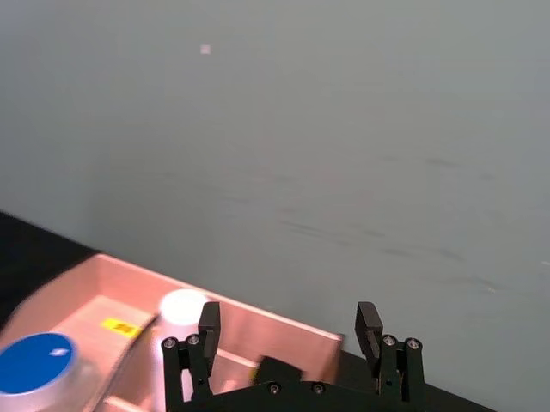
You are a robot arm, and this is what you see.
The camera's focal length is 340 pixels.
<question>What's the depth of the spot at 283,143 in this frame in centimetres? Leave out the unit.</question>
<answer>43.1</answer>
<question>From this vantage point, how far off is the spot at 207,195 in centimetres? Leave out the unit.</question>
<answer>49.7</answer>
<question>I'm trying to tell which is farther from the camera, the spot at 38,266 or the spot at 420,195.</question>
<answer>spot at 38,266</answer>
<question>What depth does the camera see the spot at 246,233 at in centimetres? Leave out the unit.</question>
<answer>49.5</answer>
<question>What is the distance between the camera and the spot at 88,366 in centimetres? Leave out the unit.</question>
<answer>30.1</answer>
